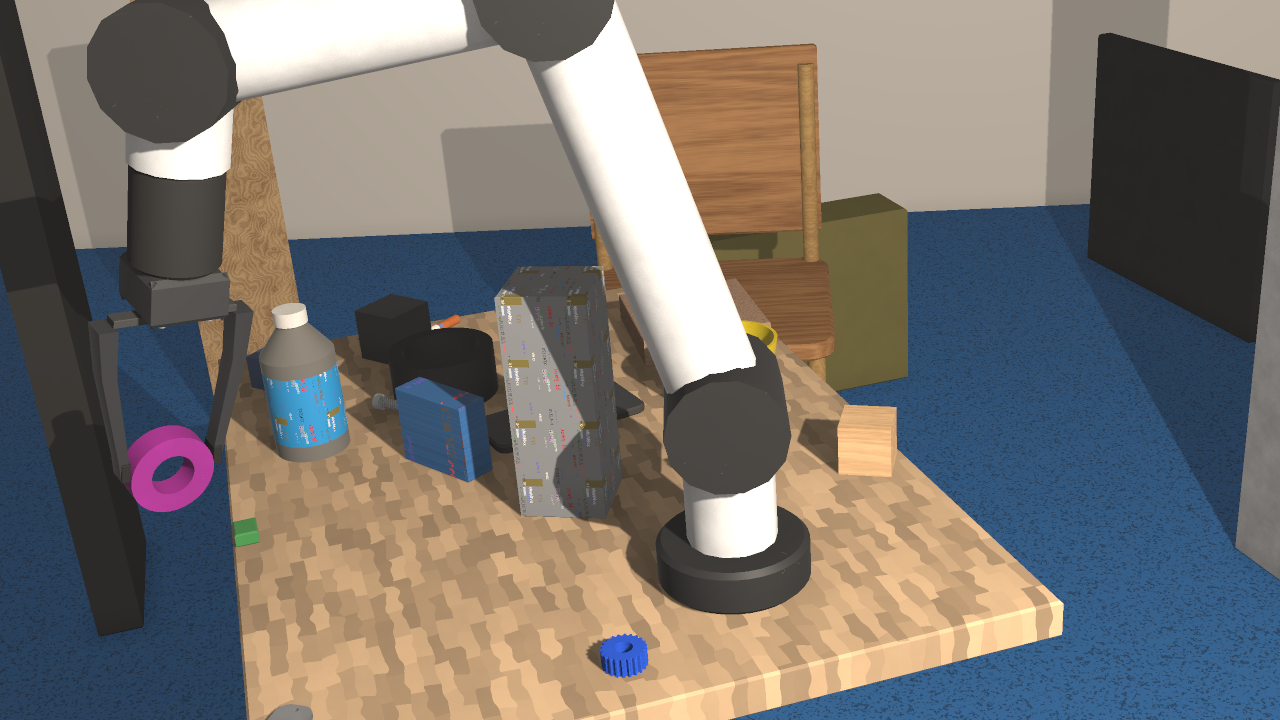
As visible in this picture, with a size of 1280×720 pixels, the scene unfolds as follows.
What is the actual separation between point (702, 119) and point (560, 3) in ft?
5.589

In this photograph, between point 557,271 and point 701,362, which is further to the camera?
point 557,271

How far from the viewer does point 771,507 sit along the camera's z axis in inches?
41.17

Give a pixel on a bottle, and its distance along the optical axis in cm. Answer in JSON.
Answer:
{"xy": [303, 388], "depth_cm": 128.9}

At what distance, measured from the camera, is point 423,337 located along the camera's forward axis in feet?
4.752

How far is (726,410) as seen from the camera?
981mm

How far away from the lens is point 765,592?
3.382 feet

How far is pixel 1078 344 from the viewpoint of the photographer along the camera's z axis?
10.933ft

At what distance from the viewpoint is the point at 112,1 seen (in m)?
4.265

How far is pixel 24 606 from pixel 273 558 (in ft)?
5.579

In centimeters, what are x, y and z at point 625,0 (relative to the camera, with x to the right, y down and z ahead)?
(-4.1, -102.6, 413.2)

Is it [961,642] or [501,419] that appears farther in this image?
[501,419]

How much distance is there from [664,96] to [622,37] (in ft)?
5.422

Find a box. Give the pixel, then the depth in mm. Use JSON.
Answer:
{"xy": [444, 428], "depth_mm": 1250}

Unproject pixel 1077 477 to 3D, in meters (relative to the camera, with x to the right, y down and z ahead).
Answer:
(0.836, 0.224, 2.764)

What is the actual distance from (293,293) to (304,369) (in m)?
1.929

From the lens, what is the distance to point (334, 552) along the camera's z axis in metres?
1.163

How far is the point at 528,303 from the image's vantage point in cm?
111.4

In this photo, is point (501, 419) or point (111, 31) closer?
point (111, 31)
